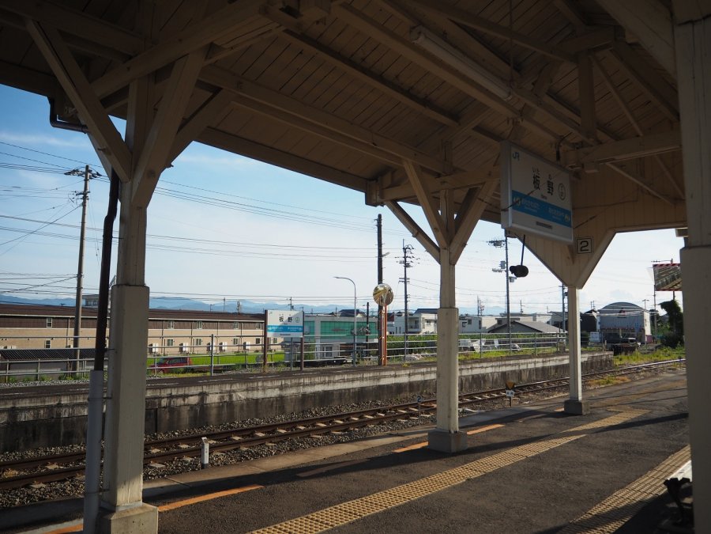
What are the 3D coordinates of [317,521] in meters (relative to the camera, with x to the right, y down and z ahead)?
(-0.37, 2.45, 5.29)

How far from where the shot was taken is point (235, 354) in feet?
51.6

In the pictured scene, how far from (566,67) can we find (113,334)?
7.41 metres

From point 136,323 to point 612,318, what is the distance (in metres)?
61.4

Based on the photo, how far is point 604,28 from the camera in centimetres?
731

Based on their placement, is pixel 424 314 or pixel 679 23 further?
pixel 424 314

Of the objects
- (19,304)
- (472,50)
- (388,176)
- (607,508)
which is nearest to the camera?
(607,508)

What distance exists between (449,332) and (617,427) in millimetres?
4481

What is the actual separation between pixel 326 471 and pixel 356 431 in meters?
3.14

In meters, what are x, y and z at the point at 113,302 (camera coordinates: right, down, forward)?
(-2.16, 0.32, 4.88)

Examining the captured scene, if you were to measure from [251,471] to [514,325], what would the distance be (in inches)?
1956

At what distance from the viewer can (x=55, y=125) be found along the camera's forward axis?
5648 mm

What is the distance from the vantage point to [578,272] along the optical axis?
1227 cm

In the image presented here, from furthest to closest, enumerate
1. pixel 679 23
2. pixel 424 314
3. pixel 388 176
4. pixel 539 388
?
pixel 424 314, pixel 539 388, pixel 388 176, pixel 679 23

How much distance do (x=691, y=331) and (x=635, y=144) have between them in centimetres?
534

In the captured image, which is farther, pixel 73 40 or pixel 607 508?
pixel 607 508

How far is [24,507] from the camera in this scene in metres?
5.65

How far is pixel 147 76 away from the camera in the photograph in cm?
500

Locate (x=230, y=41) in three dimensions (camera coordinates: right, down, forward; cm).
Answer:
(-104, -187, 455)

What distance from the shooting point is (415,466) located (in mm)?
7461

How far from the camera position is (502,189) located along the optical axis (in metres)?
7.11

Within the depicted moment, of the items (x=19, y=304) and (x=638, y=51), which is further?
(x=19, y=304)

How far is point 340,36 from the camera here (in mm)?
6555
